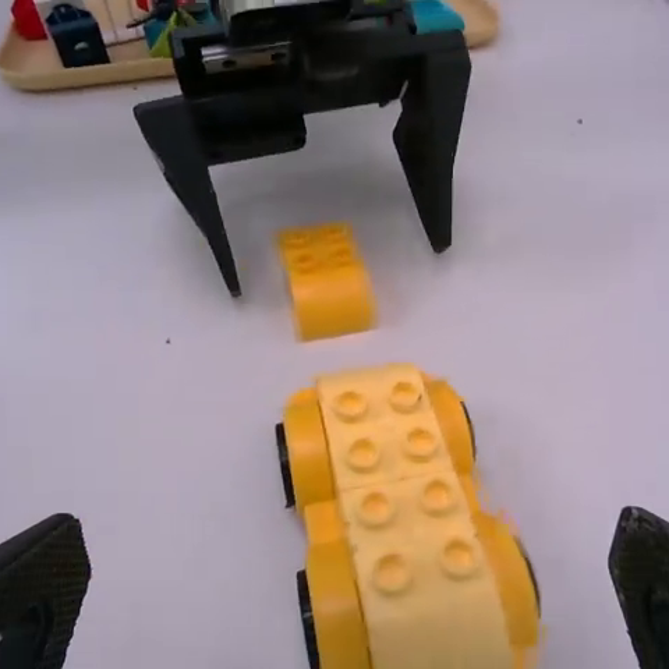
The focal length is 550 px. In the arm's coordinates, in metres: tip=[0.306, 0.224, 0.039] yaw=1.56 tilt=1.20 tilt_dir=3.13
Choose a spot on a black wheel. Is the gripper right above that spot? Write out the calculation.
Black wheel: pixel (280, 431)
Where the gripper would land: (346, 618)
Gap right in the image: about -0.020 m
Gap up in the image: about 0.056 m
Image right, in the arm's axes = (cos(yaw), sin(yaw)) = (cos(1.56), sin(1.56)) = (0.011, 1.000)
Image up, in the arm's axes = (-sin(yaw), cos(yaw)) = (-1.000, 0.011)
Move = gap right * image right + gap up * image up = -0.020 * (0.011, 1.000) + 0.056 * (-1.000, 0.011) = (-0.056, -0.019) m
Goal = tip + move = (0.306, 0.224) + (-0.056, -0.019) = (0.250, 0.205) m
Distance to move = sqrt((-0.056)^2 + (-0.019)^2) = 0.059 m
Lined up (within 0.02 m)? 0.059 >= 0.02, so no
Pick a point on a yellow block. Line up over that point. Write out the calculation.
Yellow block: pixel (333, 303)
Where the gripper would land: (346, 618)
Gap right in the image: about -0.004 m
Gap up in the image: about 0.123 m
Image right, in the arm's axes = (cos(yaw), sin(yaw)) = (cos(1.56), sin(1.56)) = (0.011, 1.000)
Image up, in the arm's axes = (-sin(yaw), cos(yaw)) = (-1.000, 0.011)
Move = gap right * image right + gap up * image up = -0.004 * (0.011, 1.000) + 0.123 * (-1.000, 0.011) = (-0.123, -0.003) m
Goal = tip + move = (0.306, 0.224) + (-0.123, -0.003) = (0.183, 0.221) m
Distance to move = sqrt((-0.123)^2 + (-0.003)^2) = 0.123 m
Already lined up (within 0.02 m)? 0.123 >= 0.02, so no
